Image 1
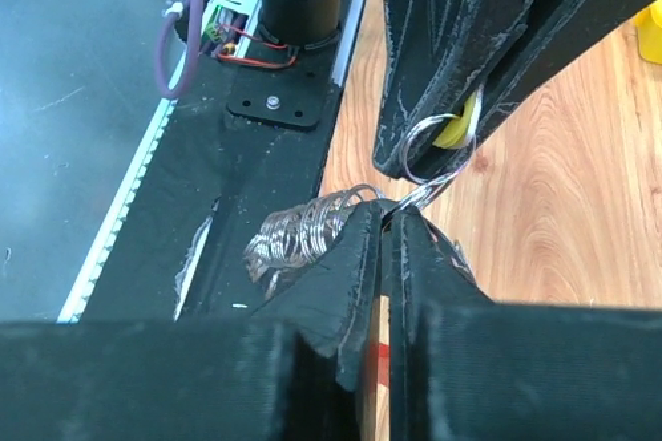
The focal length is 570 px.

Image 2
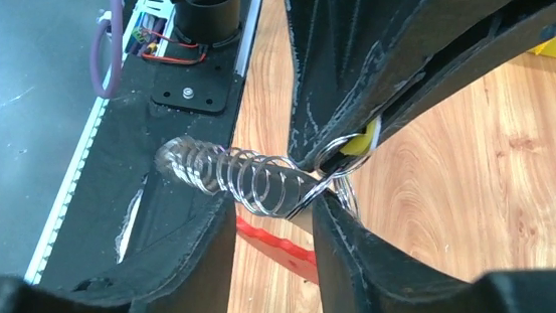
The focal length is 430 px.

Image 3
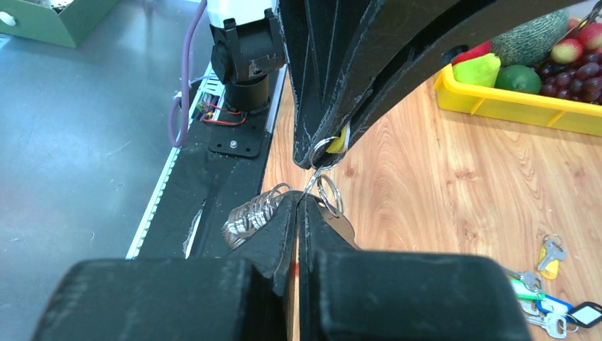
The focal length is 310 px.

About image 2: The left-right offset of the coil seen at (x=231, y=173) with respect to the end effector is 0.5in to the left.
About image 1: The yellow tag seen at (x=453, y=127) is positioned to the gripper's right.
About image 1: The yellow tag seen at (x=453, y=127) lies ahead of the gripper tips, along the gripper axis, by 0.2in.
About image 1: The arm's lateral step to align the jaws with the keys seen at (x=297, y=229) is 0.8in to the left.
